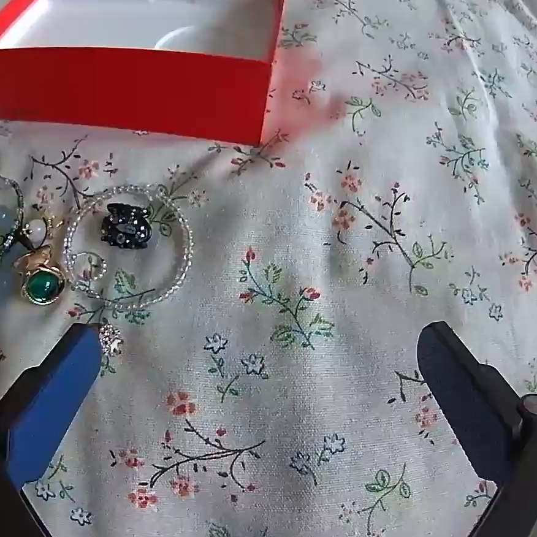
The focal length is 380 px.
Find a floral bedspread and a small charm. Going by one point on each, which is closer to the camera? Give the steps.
Floral bedspread: at (466, 156), depth: about 21.2 cm
Small charm: at (126, 228), depth: about 16.7 cm
Comparison: 16.7 < 21.2
Closer: small charm
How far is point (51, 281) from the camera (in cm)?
14.9
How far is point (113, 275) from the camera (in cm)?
16.5
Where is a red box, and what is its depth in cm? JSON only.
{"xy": [78, 79], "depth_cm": 16.9}
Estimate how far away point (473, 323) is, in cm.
16.1
